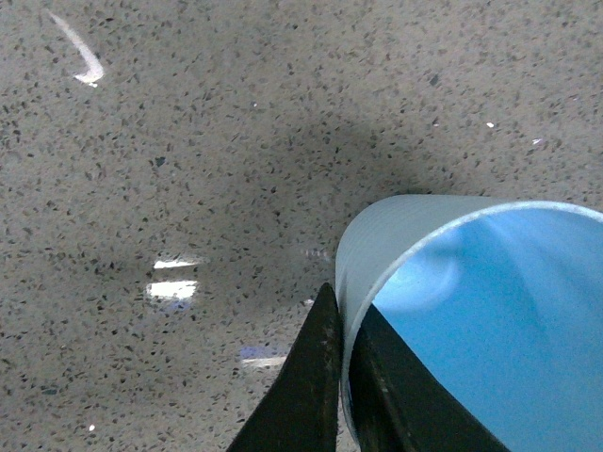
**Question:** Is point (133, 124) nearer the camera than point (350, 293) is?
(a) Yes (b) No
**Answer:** b

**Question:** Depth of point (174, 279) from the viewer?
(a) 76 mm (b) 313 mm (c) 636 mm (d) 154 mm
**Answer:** d

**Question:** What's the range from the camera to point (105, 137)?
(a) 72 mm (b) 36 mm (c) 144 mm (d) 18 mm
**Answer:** c

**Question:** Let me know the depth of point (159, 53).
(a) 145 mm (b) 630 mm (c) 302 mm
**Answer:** a

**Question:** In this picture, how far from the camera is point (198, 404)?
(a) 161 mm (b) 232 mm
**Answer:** a

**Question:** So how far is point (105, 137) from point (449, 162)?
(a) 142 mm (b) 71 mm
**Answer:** a

